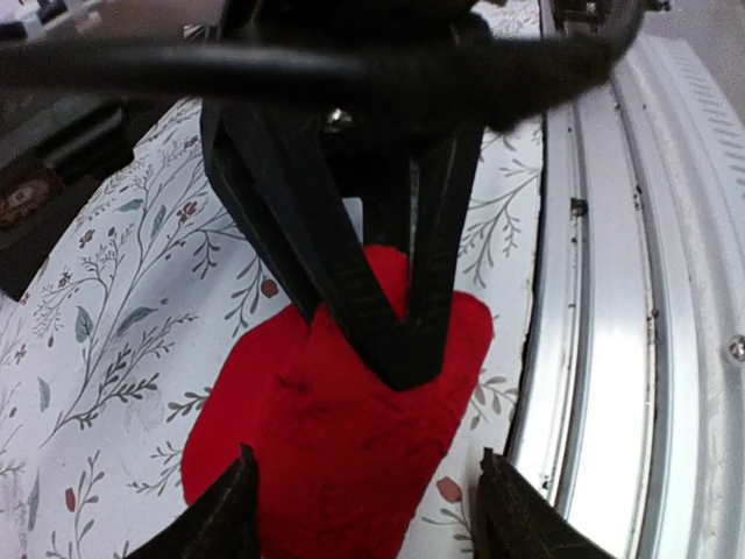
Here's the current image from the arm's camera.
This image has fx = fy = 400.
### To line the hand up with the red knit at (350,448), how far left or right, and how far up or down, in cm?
Left by 0.4 cm, then up by 1.7 cm.

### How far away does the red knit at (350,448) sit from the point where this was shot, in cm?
8.2 cm.

